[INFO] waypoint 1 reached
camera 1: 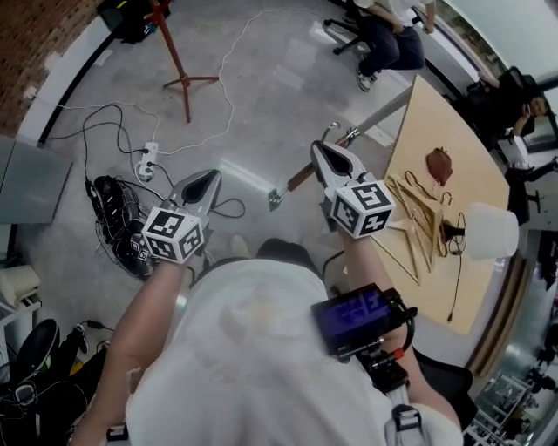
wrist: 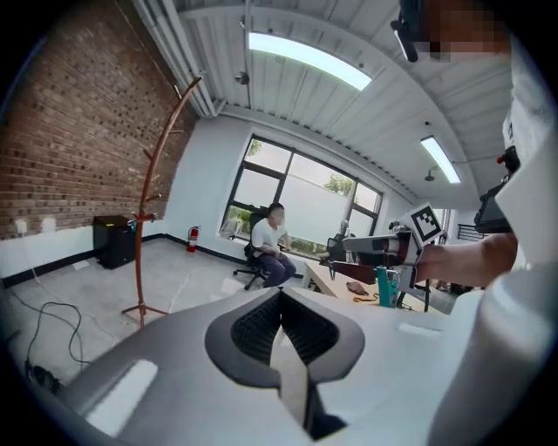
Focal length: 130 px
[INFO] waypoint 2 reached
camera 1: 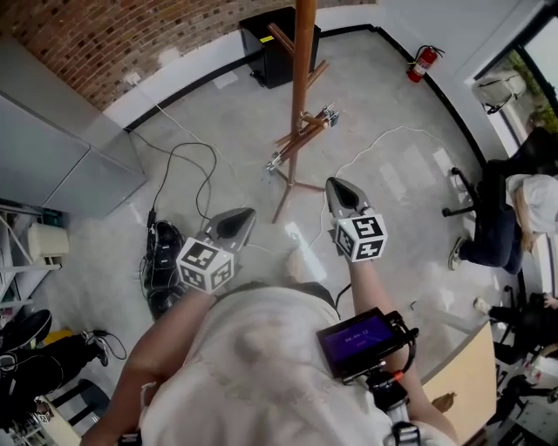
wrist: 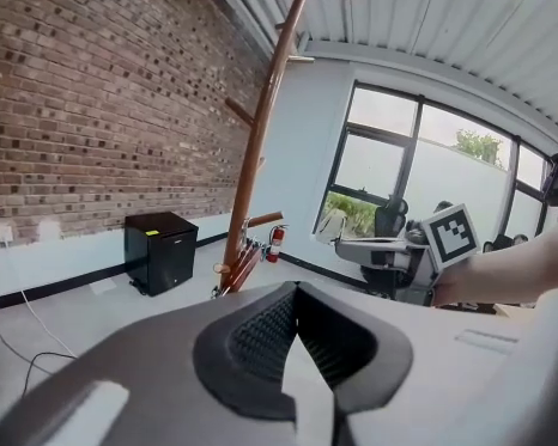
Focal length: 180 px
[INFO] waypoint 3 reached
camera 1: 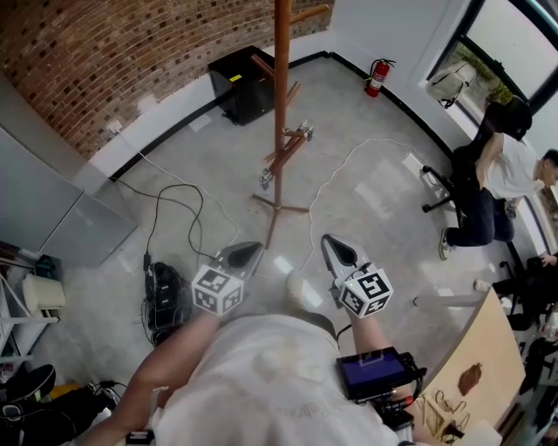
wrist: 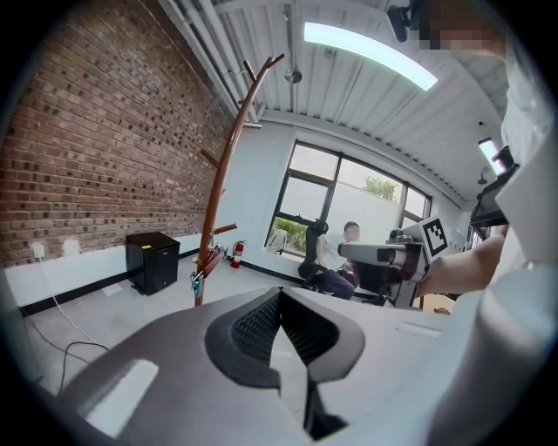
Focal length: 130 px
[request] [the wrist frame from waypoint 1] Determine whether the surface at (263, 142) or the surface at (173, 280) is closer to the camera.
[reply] Comparing how far the surface at (263, 142) and the surface at (173, 280) are from the camera, the nearer is the surface at (173, 280).
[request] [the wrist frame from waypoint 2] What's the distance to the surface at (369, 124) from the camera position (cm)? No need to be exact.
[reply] From the lens, the surface at (369, 124) is about 190 cm away.
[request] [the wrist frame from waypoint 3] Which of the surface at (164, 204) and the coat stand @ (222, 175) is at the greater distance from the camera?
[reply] Depth comparison of the surface at (164, 204) and the coat stand @ (222, 175): the farther is the surface at (164, 204).
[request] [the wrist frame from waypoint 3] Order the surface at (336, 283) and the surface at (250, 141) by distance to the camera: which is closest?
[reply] When the surface at (336, 283) and the surface at (250, 141) are compared by distance to the camera, the closer is the surface at (336, 283).
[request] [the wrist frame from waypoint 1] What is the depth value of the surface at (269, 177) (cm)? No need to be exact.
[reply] The distance from the camera to the surface at (269, 177) is 258 cm.
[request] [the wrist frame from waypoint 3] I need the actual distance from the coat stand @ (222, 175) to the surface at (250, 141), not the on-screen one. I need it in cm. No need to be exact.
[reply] The segment joining the coat stand @ (222, 175) and the surface at (250, 141) has a length of 222 cm.
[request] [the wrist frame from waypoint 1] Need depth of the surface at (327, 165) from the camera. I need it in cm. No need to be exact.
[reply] The surface at (327, 165) has a depth from the camera of 268 cm.
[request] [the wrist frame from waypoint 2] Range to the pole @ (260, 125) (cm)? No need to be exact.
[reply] The pole @ (260, 125) lies at roughly 33 cm from the camera.
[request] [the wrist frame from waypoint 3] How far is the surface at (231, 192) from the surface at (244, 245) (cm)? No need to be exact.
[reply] The direct distance between the surface at (231, 192) and the surface at (244, 245) works out to 96 cm.
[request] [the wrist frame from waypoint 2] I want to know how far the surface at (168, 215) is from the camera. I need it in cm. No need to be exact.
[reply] The range from the camera to the surface at (168, 215) is 139 cm.
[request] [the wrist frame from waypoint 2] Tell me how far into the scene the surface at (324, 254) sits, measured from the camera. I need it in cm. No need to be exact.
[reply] Looking through the camera, the surface at (324, 254) is about 213 cm away.
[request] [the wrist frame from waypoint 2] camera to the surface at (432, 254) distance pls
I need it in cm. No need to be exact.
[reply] From the lens, the surface at (432, 254) is about 17 cm away.
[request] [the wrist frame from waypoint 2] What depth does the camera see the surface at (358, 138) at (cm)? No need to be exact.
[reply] The surface at (358, 138) sits 199 cm from the camera.
